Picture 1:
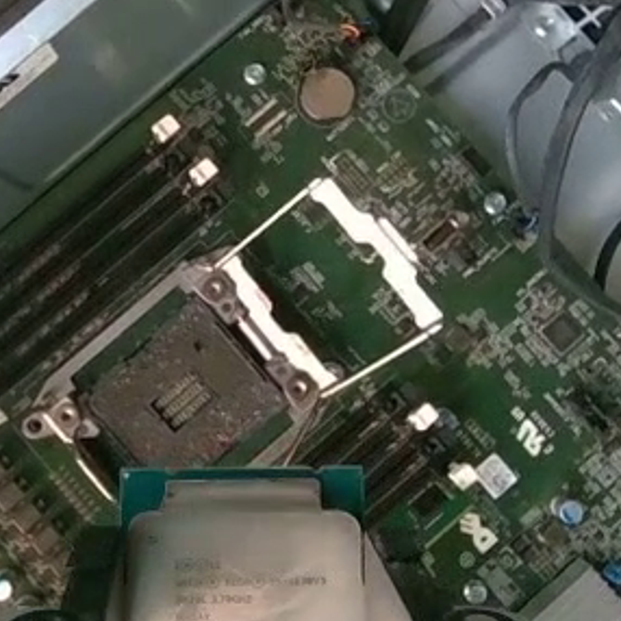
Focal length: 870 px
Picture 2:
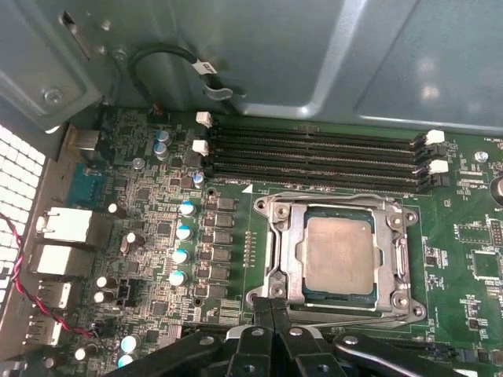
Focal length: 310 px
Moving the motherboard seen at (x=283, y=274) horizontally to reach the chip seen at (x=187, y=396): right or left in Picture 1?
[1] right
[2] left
2

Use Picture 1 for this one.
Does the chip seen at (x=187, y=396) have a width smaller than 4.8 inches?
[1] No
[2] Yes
2

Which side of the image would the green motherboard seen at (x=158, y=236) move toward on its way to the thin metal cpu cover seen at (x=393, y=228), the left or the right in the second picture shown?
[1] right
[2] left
1

